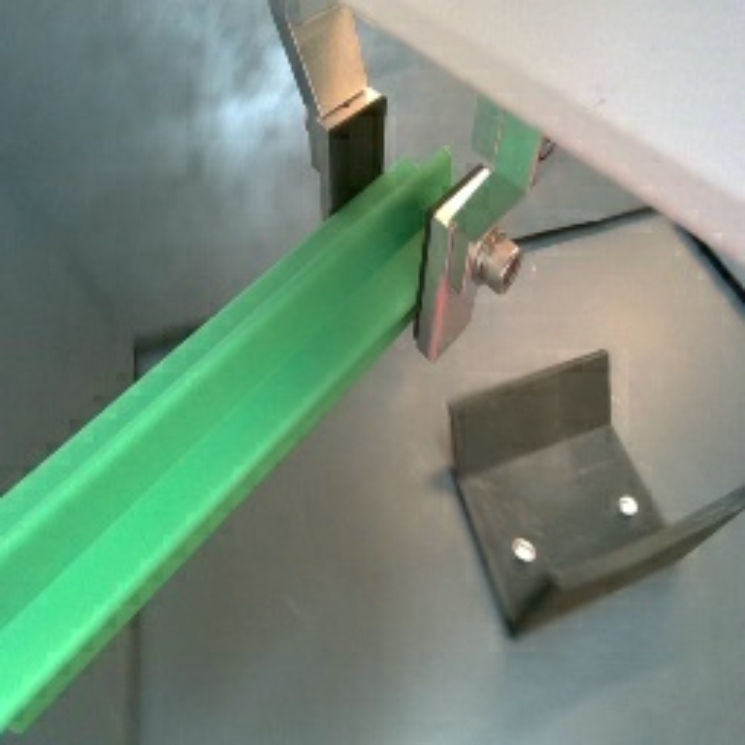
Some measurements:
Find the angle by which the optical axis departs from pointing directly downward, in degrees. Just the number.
37
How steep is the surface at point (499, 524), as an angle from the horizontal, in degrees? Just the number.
0
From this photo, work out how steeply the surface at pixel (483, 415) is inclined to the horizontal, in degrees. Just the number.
50
